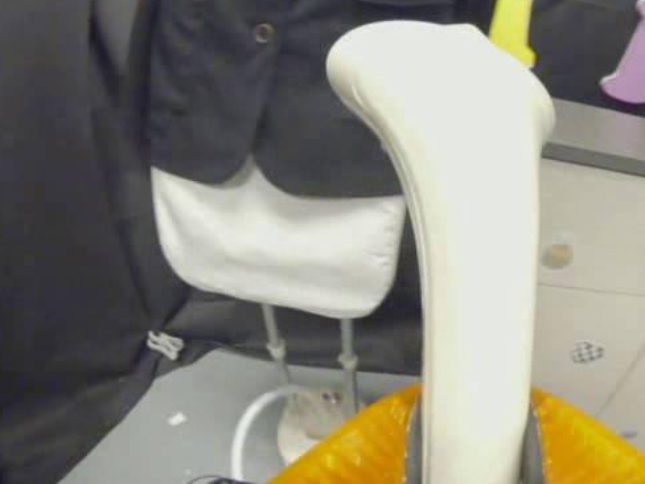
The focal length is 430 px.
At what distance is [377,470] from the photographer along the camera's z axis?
0.095 metres

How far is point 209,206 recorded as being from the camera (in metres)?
0.532

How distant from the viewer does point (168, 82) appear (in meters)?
0.485

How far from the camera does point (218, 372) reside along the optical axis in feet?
4.930

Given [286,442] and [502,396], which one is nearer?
[502,396]

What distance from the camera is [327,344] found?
144.7cm

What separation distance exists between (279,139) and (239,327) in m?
1.250

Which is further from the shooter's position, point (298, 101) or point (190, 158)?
point (190, 158)

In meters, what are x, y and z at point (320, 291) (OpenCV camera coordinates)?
(-0.004, 0.070, 0.543)

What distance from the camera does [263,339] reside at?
160.0 cm

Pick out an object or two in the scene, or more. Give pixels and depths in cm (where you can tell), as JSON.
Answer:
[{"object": "white board", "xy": [276, 246], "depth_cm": 52.6}, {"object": "white round stand", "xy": [294, 419], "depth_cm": 105.6}, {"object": "white steamer", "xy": [468, 266]}]

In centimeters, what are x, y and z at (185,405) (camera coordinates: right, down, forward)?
(-51.7, 61.7, 135.0)

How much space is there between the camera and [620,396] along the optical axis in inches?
18.43

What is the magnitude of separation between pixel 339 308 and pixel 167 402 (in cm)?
113.6

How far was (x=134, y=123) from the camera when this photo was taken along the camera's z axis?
1.197 m

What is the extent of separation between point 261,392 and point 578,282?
1261 mm

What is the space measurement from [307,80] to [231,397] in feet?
4.194

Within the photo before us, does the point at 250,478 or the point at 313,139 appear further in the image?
the point at 250,478
